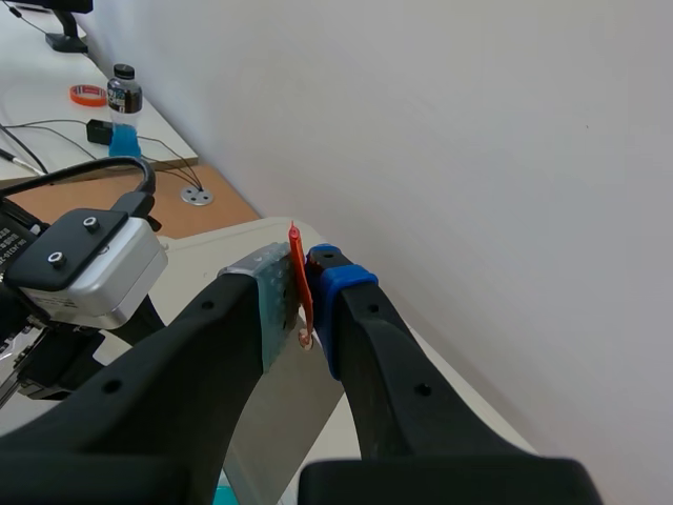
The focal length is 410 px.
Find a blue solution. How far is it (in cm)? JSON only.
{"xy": [124, 144], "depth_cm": 95.9}
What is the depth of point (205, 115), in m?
1.054
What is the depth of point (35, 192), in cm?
82.8
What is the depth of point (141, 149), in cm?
100.9
